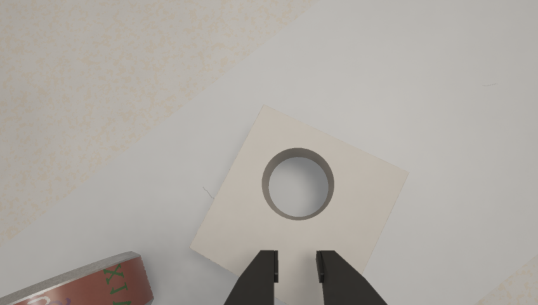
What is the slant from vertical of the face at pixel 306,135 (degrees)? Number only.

90

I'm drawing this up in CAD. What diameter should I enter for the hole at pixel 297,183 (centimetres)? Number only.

4

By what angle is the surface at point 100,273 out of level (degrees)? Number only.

61

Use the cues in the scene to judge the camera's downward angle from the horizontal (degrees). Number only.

79

